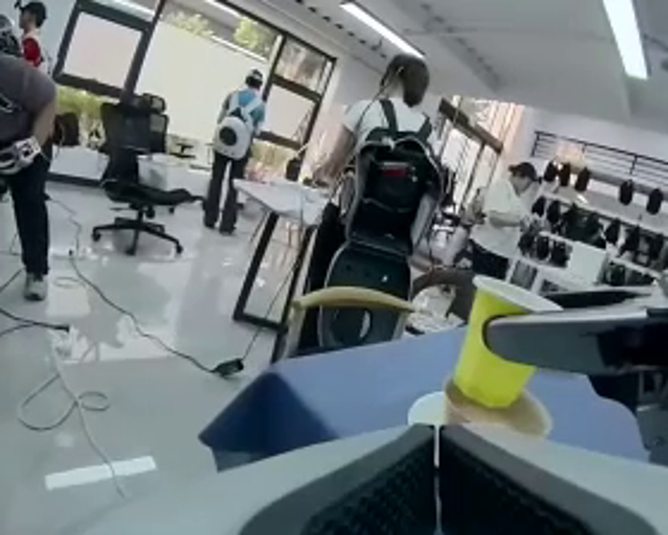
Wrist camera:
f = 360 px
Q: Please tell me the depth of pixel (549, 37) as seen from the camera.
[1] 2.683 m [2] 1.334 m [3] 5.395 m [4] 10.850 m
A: [1] 2.683 m
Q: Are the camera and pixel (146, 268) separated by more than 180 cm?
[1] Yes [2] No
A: [1] Yes
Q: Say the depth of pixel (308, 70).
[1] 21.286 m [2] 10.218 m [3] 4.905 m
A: [3] 4.905 m
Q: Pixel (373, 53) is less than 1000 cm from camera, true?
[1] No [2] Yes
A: [2] Yes
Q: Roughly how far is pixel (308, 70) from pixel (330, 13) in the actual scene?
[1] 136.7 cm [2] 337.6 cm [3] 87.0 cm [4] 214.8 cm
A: [3] 87.0 cm
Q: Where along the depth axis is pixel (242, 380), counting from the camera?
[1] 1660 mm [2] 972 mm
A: [1] 1660 mm
